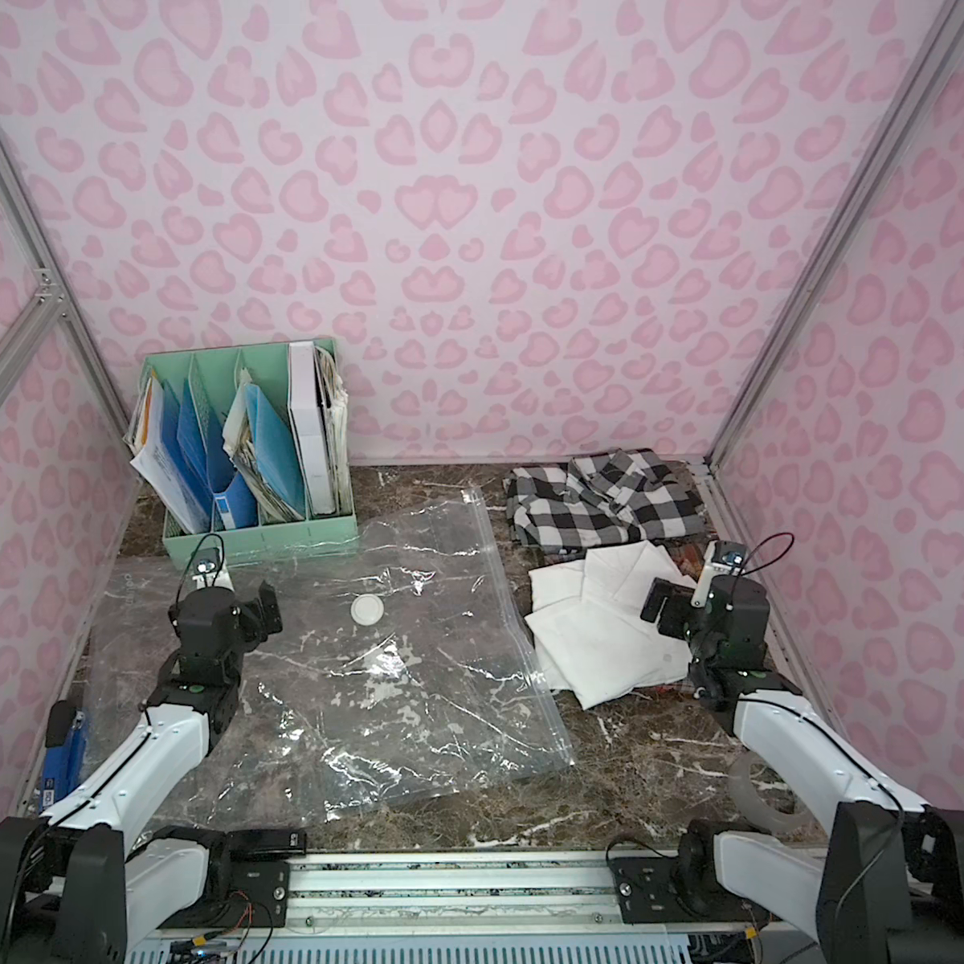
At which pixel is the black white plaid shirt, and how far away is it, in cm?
(647, 490), 114.8 cm
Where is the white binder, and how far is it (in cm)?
(305, 395), 96.5 cm
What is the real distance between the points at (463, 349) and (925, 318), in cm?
64.6
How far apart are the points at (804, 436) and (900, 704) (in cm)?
43.8
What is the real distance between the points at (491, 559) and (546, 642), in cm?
19.7
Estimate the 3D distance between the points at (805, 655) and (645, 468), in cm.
42.0
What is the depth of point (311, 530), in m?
1.04
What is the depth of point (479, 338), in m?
1.07
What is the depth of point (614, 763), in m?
0.86
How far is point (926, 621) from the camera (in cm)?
79.4
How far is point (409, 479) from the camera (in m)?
1.21
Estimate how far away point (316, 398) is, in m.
0.96
